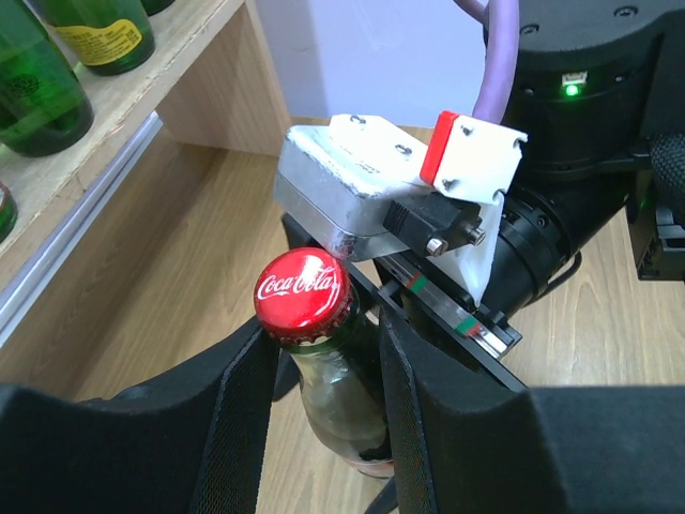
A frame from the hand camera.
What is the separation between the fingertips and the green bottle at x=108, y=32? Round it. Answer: ~28 centimeters.
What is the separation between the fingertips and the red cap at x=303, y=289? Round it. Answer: ~4 centimeters.
